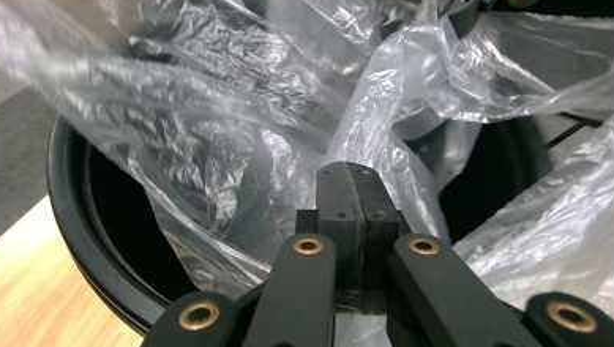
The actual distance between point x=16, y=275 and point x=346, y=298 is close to 17in.
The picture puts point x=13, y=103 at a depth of 54in.
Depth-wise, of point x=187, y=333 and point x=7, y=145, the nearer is point x=187, y=333.
